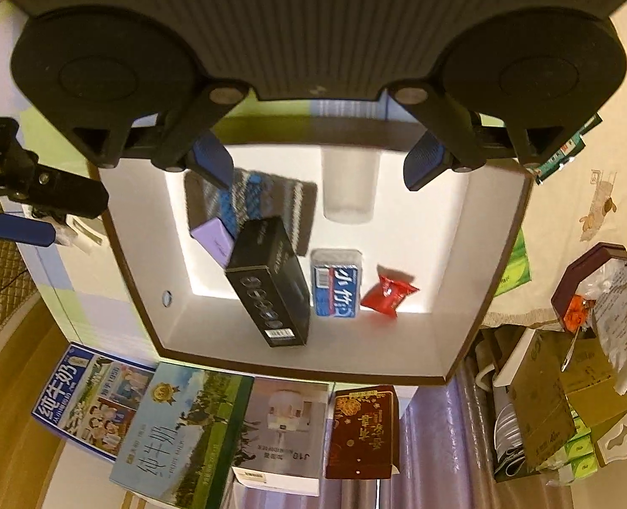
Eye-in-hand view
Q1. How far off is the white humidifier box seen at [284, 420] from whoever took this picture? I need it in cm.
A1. 46.6 centimetres.

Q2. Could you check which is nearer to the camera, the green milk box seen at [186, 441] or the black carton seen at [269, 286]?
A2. The black carton.

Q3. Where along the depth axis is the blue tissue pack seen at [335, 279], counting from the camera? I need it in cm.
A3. 35.2 centimetres.

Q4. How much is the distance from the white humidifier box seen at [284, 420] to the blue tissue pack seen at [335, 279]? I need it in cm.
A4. 27.9 centimetres.

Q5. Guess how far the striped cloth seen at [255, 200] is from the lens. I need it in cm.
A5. 31.5 centimetres.

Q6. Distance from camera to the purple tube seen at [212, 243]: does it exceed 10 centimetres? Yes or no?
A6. Yes.

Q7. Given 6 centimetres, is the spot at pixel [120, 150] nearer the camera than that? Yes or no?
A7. No.

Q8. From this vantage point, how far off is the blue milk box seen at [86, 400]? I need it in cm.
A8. 48.1 centimetres.

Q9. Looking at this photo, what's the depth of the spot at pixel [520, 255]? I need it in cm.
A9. 54.0 centimetres.

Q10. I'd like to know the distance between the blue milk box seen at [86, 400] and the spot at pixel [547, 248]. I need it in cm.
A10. 111.1 centimetres.

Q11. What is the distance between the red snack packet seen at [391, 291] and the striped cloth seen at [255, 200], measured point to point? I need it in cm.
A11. 18.5 centimetres.

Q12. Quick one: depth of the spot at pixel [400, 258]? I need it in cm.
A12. 36.3 centimetres.

